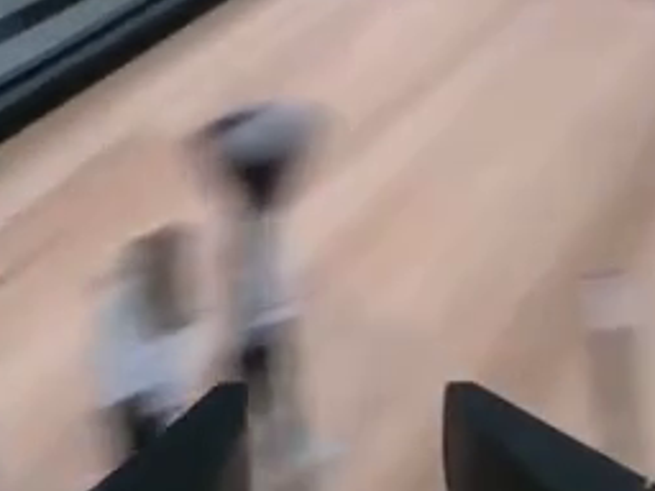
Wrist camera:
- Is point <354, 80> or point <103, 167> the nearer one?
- Point <103, 167>.
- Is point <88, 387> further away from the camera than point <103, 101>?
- No.
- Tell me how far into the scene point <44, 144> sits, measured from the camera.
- 0.400 metres.
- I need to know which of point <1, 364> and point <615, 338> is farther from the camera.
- Point <615, 338>.
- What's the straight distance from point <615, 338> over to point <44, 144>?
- 0.281 metres.
